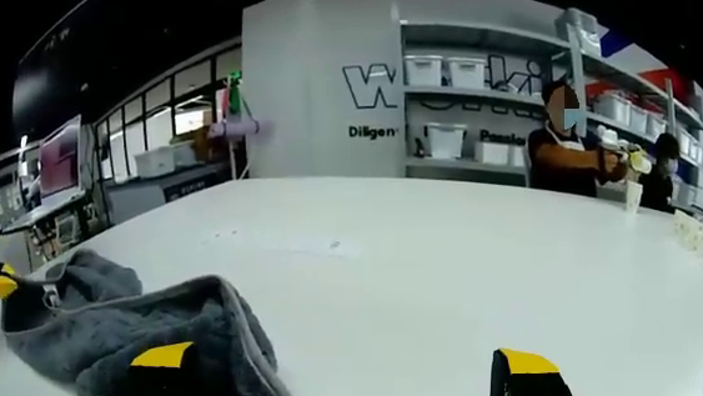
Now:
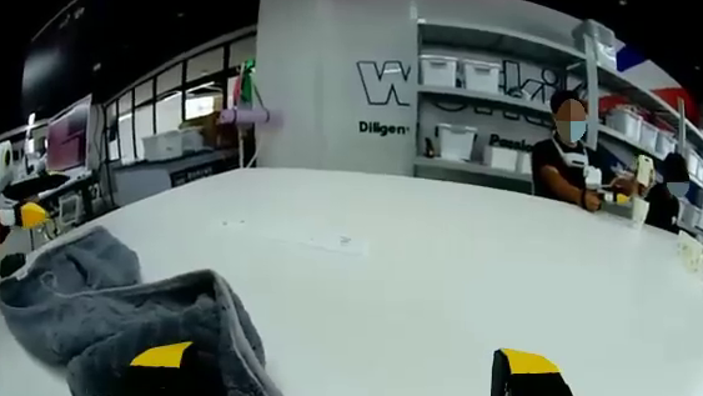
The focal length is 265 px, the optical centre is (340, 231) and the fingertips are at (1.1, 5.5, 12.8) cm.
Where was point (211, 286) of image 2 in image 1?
[218, 292]
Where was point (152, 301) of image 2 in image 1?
[160, 310]
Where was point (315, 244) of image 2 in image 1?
[310, 250]
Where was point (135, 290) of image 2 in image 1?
[142, 300]
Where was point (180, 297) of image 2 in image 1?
[187, 305]
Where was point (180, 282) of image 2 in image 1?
[186, 289]
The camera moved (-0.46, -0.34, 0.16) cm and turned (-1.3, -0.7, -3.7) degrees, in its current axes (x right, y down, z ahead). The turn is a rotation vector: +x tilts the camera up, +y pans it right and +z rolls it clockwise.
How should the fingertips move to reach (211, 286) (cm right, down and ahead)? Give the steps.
Match in image 1: (218, 292)
Lens distortion: too large to triangulate
Depth by eye ≈ 17.4 cm
Right of the camera ≈ -9.4 cm
Down from the camera ≈ 4.1 cm
Offset = (right, down, depth) - fingertips = (-9.4, 4.1, 17.4) - (1.1, 5.5, 12.8) = (-10.5, -1.4, 4.6) cm
Between the fingers? no
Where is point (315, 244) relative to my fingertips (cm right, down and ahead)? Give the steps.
Match in image 1: (310, 250)
Lens distortion: small
With the camera's turn undone = (310, 250) rotated by (1.3, 0.7, 3.7) degrees = (312, 242)
Disparity in x = 312 - 315 = -3 px, too small to triangulate
Depth by eye ≈ 38.7 cm
Right of the camera = (x - centre x) · depth / focal length = (315 - 340) · 38.7 / 265 = -3.7 cm
Down from the camera = (y - centre y) · depth / focal length = (244 - 231) · 38.7 / 265 = 1.9 cm
Offset = (right, down, depth) - fingertips = (-3.7, 1.9, 38.7) - (1.1, 5.5, 12.8) = (-4.8, -3.6, 25.9) cm
Between the fingers? no
